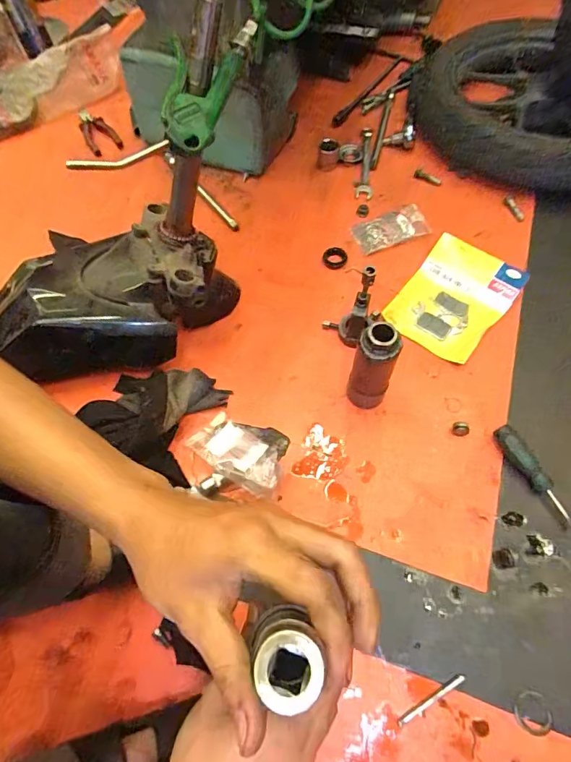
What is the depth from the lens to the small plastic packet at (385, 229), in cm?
73.4
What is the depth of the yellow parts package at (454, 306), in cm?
65.4
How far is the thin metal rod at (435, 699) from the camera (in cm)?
42.9
